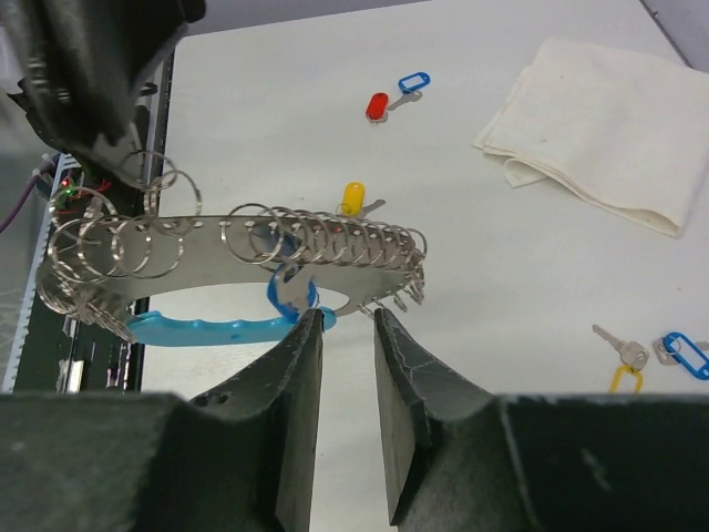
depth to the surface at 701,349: 16 in.
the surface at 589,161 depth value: 19 in.
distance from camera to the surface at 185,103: 24 in.
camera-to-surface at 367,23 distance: 26 in.
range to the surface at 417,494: 3 in.
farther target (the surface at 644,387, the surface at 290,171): The surface at 290,171.
